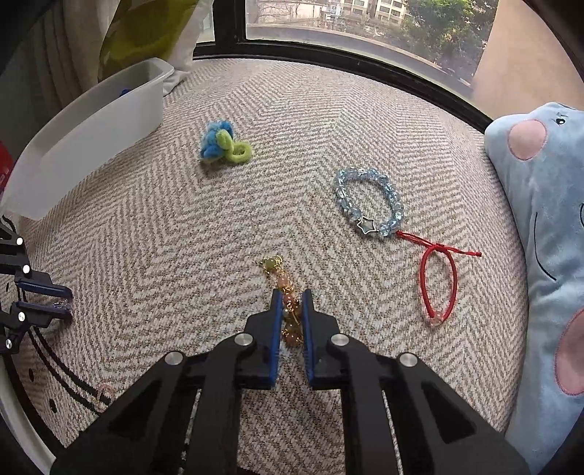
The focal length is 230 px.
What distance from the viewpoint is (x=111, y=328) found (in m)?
0.110

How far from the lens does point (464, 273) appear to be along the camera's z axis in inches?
5.55

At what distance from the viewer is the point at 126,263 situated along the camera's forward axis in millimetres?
133

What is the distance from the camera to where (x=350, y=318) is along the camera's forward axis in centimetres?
12.5

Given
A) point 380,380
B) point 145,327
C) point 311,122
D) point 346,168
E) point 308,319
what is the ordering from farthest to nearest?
point 311,122 > point 346,168 > point 145,327 > point 308,319 > point 380,380

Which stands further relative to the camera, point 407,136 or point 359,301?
point 407,136

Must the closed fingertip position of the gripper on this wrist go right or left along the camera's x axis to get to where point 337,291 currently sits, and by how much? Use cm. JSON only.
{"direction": "right", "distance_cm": 2.8}

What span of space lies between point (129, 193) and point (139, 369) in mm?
149

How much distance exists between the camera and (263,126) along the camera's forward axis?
20.9 centimetres

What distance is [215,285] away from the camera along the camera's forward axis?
0.431ft

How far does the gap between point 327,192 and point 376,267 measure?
6.8 cm

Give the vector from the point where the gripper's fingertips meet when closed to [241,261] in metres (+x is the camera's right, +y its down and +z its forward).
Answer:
(-0.031, -0.025, 0.010)

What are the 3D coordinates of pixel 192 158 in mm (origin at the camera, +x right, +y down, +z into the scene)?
(-90, -79, 184)

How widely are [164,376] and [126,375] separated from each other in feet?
0.289

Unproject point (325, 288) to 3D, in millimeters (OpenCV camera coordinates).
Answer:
(22, 28, 134)

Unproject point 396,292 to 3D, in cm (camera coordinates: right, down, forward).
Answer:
(7.1, 3.3, 13.3)

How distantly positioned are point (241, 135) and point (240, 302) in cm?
16.0

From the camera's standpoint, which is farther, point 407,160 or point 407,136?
point 407,136

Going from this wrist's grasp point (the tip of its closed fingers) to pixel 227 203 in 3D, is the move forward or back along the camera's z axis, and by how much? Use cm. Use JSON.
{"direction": "forward", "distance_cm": 3.1}

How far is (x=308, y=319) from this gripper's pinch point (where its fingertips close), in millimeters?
36

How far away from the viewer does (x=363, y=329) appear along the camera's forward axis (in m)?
0.122

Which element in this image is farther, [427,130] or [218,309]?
[427,130]

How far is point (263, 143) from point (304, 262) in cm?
12.3

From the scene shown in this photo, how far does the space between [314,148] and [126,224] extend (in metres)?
0.179

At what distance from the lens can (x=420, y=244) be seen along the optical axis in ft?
0.496

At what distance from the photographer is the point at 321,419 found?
96 millimetres

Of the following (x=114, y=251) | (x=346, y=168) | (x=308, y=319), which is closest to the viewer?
(x=308, y=319)
